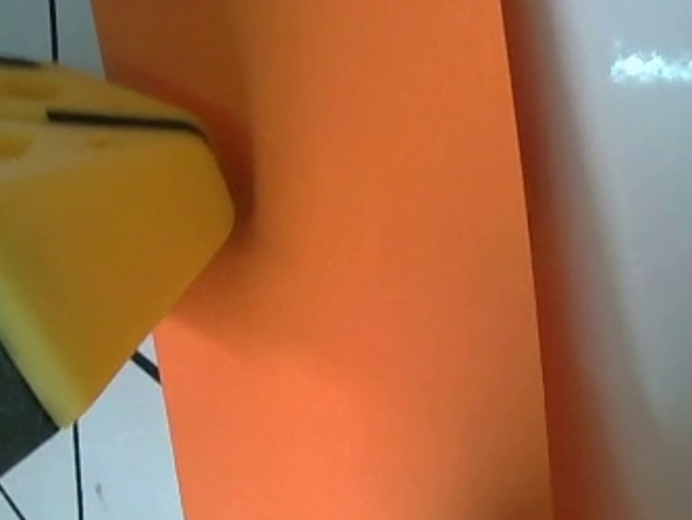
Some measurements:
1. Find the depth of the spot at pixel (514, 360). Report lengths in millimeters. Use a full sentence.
The depth of the spot at pixel (514, 360) is 93 millimeters.
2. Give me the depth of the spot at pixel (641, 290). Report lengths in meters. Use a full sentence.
The depth of the spot at pixel (641, 290) is 0.083 meters.
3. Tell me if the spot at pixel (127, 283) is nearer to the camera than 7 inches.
yes
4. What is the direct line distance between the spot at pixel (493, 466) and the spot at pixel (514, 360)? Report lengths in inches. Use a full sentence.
A straight line from the spot at pixel (493, 466) to the spot at pixel (514, 360) would be 0.6 inches long.
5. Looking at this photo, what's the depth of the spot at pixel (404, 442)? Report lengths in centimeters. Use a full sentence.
The spot at pixel (404, 442) has a depth from the camera of 10.9 centimeters.
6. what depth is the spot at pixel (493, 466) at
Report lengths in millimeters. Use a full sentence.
Along the camera's viewing axis, the spot at pixel (493, 466) is 98 millimeters out.
